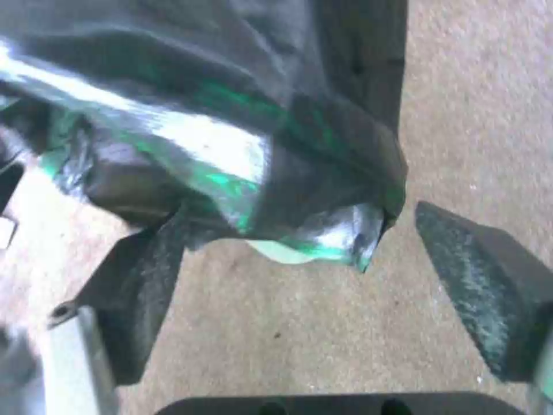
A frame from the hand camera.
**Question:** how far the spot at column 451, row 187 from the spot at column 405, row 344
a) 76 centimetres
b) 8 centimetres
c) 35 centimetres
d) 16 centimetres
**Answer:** d

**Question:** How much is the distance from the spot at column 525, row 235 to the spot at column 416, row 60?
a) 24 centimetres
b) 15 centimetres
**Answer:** a

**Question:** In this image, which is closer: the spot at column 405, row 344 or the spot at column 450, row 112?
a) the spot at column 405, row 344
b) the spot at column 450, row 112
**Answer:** a

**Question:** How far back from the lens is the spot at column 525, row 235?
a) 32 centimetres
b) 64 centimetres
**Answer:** a

